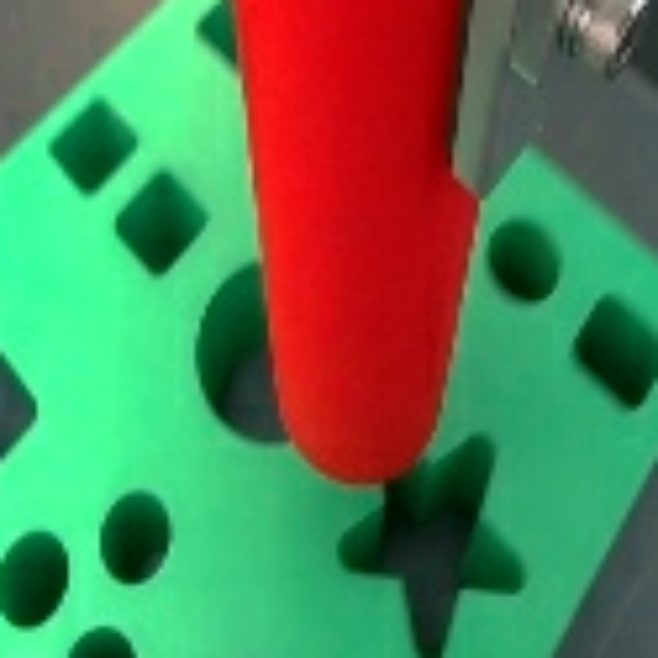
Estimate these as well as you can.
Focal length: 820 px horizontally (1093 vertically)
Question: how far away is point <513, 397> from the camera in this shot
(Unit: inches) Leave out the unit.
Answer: 10.7

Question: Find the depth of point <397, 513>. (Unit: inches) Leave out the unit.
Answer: 12.0

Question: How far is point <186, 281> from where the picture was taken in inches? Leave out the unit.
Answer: 11.3

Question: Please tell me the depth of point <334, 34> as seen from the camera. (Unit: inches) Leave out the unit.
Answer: 4.5

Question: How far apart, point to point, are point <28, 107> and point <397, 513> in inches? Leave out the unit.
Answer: 8.5

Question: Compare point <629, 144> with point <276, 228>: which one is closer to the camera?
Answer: point <276, 228>

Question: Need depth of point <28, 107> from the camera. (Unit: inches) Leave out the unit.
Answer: 14.7

